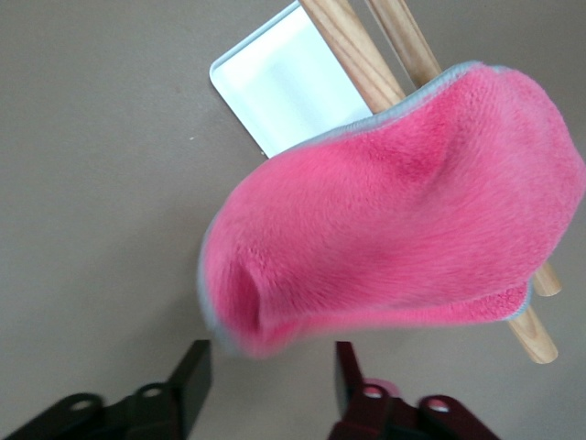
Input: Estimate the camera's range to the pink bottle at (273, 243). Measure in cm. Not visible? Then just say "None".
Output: None
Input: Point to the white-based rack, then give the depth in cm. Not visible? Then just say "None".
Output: (275, 77), 25.1 centimetres
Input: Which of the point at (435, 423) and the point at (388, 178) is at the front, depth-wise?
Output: The point at (435, 423).
